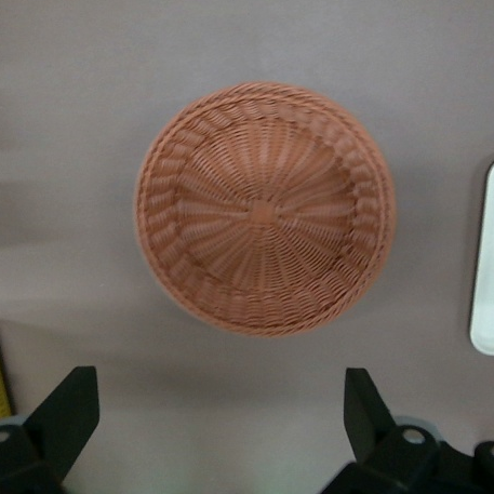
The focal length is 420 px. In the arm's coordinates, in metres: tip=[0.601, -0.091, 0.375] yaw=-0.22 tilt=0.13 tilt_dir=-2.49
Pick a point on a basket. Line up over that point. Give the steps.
Basket: pixel (264, 208)
Spot straight below the gripper: (267, 206)
Error right in the picture ≈ -0.005 m
Error up in the picture ≈ -0.001 m
Picture right, in the arm's axes = (cos(yaw), sin(yaw)) = (cos(-0.22), sin(-0.22)) = (0.976, -0.218)
Picture up, in the arm's axes = (-sin(yaw), cos(yaw)) = (0.218, 0.976)
Move = error right * picture right + error up * picture up = -0.005 * (0.976, -0.218) + (-0.001) * (0.218, 0.976) = (-0.005, 0.000) m
New position = tip + move = (0.601, -0.091) + (-0.005, 0.000) = (0.596, -0.091) m
Distance to move = sqrt((-0.005)^2 + 0.000^2) = 0.005 m
Lined up before the move (within 0.02 m)? 0.005 < 0.02, so yes
